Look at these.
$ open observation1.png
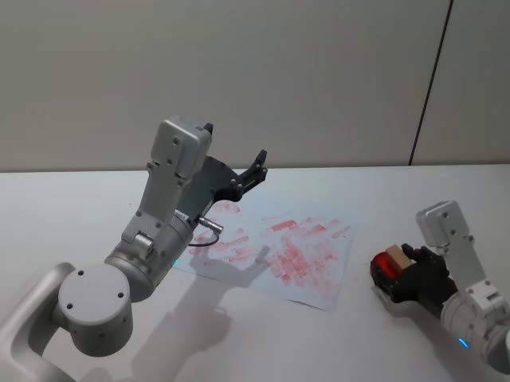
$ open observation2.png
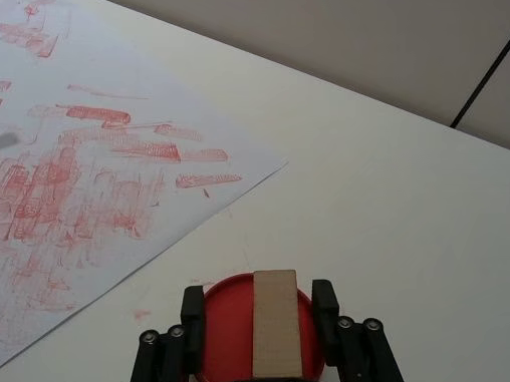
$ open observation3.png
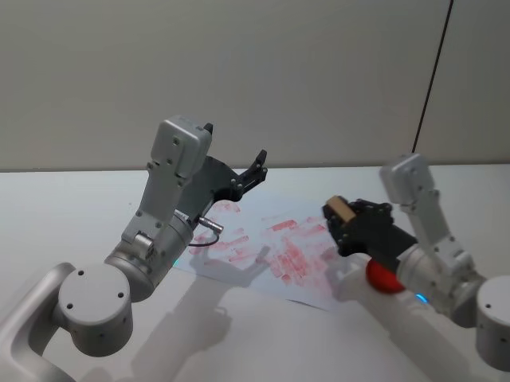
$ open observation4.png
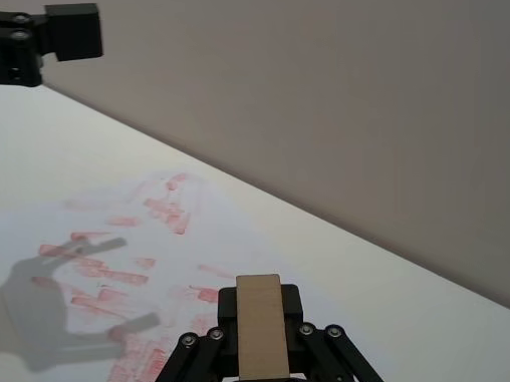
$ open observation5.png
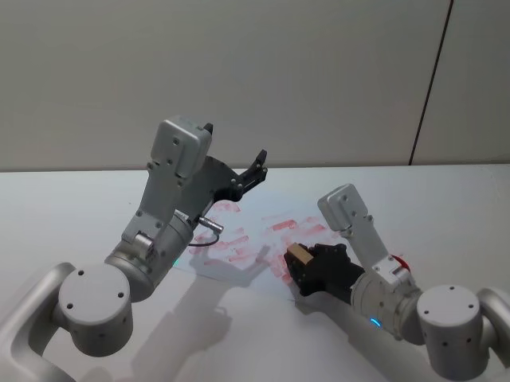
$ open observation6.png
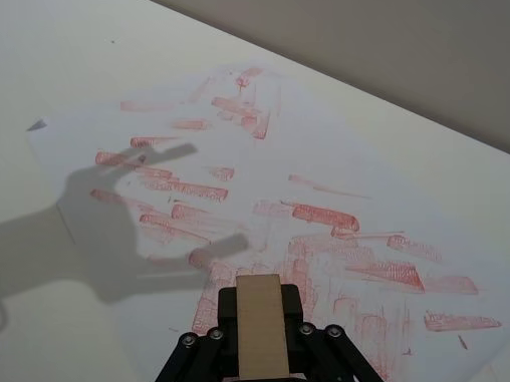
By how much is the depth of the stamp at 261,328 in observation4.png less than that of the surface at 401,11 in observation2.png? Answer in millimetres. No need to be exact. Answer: 177 millimeters
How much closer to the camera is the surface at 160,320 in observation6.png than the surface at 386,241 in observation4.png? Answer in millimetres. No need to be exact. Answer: 207 millimeters
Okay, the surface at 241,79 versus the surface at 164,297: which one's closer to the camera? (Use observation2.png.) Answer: The surface at 164,297
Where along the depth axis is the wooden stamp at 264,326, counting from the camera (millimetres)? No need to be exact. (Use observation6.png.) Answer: 143 millimeters
